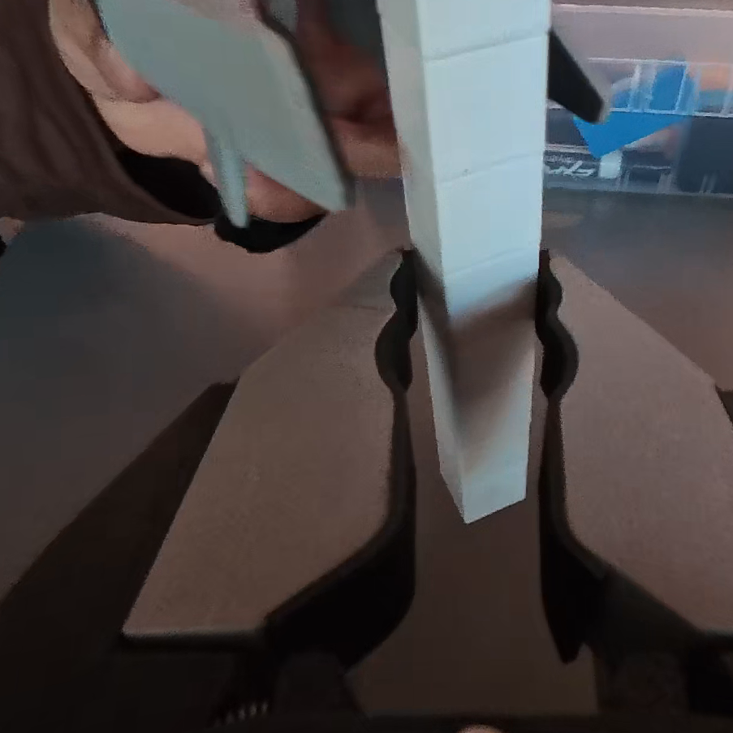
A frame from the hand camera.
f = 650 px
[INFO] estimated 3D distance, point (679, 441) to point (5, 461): 24.7 centimeters.
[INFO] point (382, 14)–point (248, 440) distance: 6.4 centimeters.
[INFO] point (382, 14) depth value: 9.4 centimeters.
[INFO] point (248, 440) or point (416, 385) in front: Point (248, 440).
